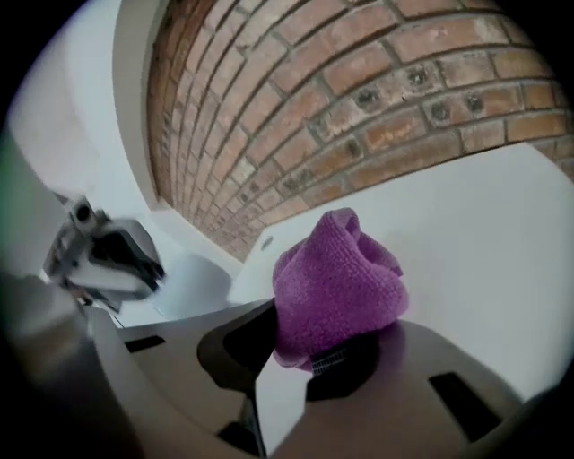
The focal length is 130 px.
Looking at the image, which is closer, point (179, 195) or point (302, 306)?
point (302, 306)

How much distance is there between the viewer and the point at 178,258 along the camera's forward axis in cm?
93.3

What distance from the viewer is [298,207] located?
40.6 cm

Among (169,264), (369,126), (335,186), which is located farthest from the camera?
(169,264)

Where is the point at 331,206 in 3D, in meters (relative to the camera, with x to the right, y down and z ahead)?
(0.102, -0.064, 0.331)

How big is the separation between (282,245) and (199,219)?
77.3 cm

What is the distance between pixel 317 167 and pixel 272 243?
26.7cm

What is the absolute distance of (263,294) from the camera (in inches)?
12.22

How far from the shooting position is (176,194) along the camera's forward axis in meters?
0.702

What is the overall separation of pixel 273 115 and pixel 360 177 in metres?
0.225

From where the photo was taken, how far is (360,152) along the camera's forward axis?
222mm

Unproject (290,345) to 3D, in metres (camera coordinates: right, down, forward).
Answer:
(0.000, 0.074, 0.073)

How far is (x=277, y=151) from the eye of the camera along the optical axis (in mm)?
290

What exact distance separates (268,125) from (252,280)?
40.4 centimetres

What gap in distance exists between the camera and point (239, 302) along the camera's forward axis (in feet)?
1.180

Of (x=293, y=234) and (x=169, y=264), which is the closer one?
(x=293, y=234)

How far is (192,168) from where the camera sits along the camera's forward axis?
17.85 inches
